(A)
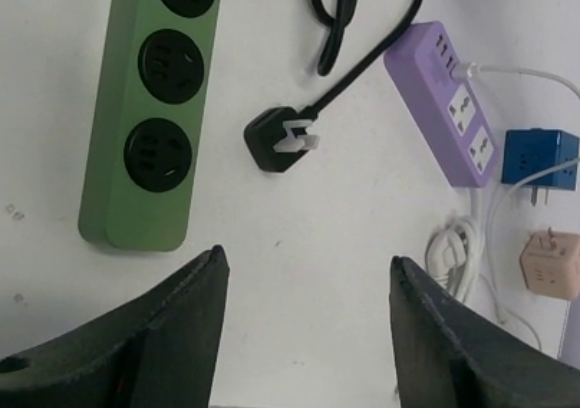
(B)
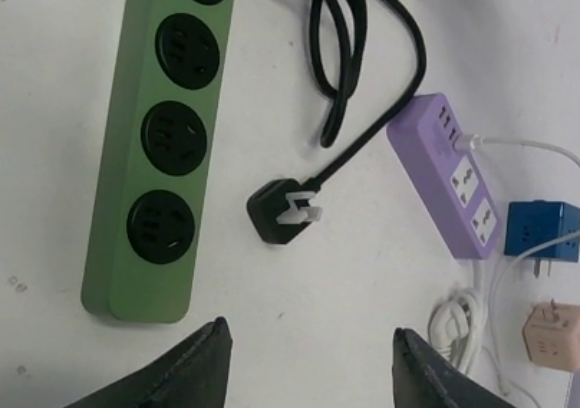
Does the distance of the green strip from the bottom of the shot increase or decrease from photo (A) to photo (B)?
decrease
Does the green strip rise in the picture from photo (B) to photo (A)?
yes
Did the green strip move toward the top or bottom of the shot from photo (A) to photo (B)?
bottom
